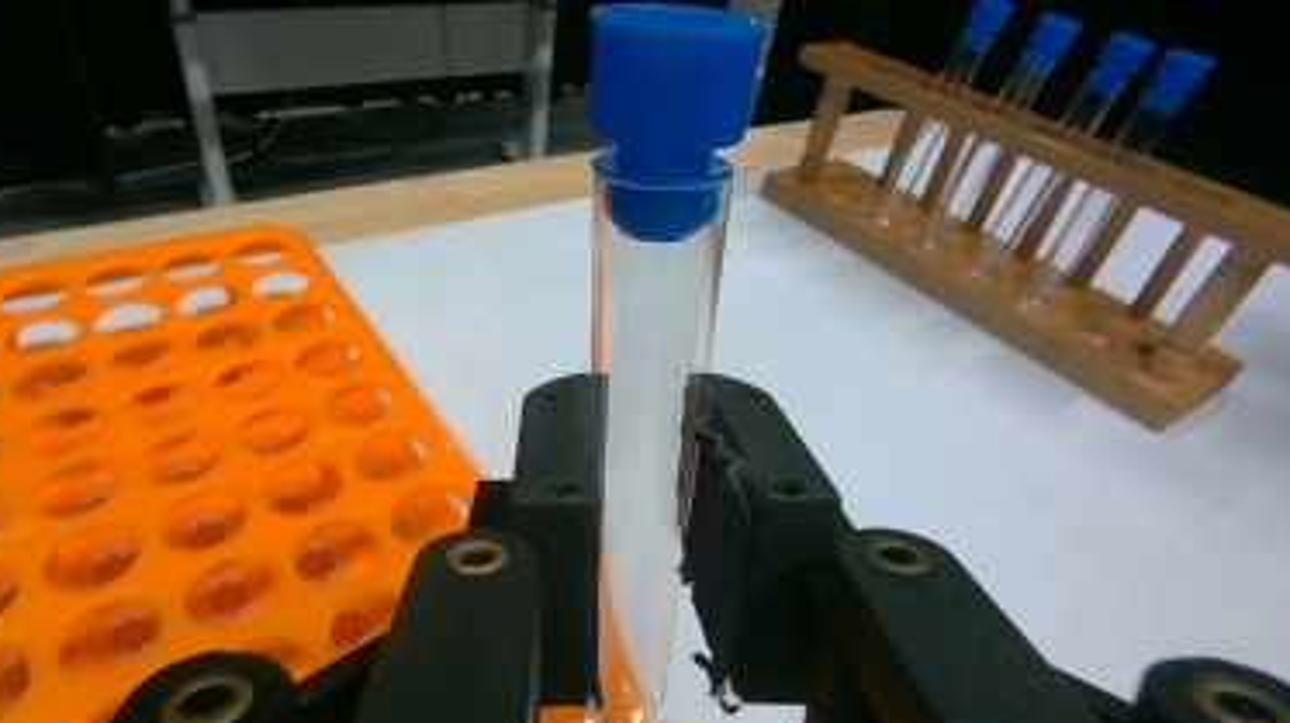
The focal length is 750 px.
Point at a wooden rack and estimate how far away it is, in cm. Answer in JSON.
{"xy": [1139, 358], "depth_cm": 32.7}
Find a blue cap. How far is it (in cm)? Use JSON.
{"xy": [1184, 67], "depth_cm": 28.8}
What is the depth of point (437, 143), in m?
2.036
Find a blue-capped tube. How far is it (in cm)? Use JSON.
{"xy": [676, 53], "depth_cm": 5.7}
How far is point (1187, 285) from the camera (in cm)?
41.9
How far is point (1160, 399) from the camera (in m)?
0.307
